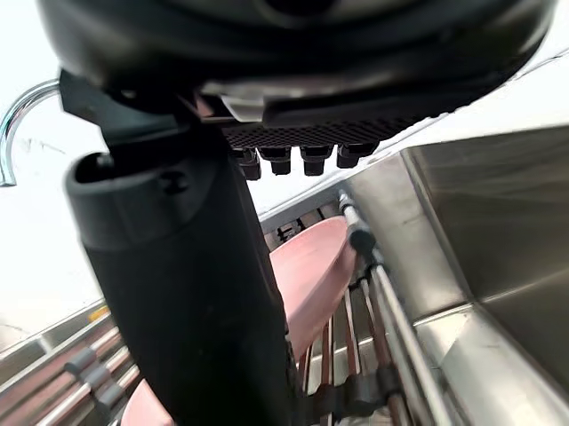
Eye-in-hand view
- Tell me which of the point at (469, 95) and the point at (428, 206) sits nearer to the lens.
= point at (469, 95)
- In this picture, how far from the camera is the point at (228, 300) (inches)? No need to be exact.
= 2
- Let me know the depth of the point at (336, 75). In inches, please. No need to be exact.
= 2
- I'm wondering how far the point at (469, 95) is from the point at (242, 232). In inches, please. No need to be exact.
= 2
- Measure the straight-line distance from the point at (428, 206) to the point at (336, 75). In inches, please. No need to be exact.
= 12
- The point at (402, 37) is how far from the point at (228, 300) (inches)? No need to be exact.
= 2
